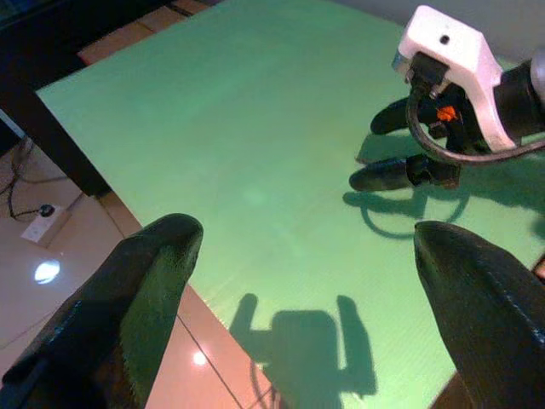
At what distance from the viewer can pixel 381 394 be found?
0.771 ft

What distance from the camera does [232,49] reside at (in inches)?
20.14

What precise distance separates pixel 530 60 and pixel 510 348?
22.3 centimetres

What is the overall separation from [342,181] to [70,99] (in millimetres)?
391

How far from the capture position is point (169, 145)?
397 millimetres

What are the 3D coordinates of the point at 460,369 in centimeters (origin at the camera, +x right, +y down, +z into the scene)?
(4.2, 3.7, 7.8)

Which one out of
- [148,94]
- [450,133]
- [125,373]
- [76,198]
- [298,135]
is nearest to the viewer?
[125,373]

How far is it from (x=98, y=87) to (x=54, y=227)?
0.643m

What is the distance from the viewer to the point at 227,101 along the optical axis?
17.18 inches

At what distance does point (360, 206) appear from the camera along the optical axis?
1.071ft

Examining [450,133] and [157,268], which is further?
[450,133]

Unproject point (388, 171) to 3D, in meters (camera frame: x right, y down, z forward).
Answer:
(0.091, -0.028, 0.280)

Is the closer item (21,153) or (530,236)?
(530,236)

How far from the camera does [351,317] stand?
267 millimetres

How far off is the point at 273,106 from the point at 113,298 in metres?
0.389

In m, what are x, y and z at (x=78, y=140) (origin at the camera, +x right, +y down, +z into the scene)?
(-0.240, -0.081, 0.417)

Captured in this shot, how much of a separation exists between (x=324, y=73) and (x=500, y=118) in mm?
272

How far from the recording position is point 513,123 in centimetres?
22.0

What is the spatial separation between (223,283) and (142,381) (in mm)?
223

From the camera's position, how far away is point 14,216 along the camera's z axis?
1.017 m

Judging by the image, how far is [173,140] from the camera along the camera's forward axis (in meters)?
0.402

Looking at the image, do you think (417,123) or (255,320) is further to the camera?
(255,320)

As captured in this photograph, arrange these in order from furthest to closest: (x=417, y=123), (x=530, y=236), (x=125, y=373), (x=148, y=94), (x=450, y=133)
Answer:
(x=148, y=94), (x=530, y=236), (x=450, y=133), (x=417, y=123), (x=125, y=373)
